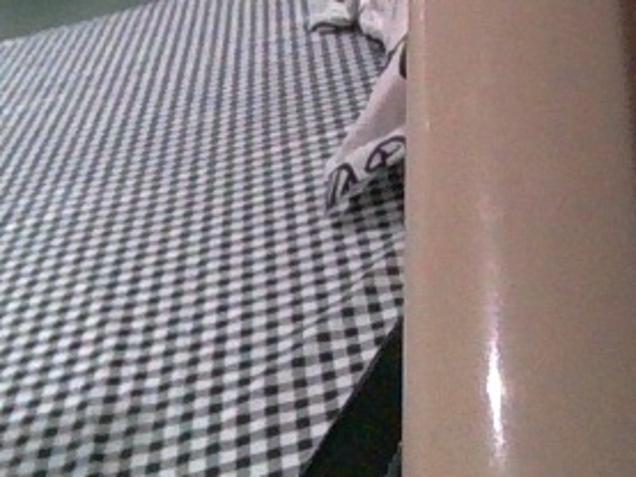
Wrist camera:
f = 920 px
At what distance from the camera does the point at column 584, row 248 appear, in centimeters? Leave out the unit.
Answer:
7.6
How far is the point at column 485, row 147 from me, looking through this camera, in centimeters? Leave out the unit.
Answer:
8.1
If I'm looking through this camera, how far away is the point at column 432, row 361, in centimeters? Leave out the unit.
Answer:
7.7
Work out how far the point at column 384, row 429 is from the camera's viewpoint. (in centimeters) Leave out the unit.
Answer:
8.1
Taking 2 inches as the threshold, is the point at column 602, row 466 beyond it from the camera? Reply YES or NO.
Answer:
YES
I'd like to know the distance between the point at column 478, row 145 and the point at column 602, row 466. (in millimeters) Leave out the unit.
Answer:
29
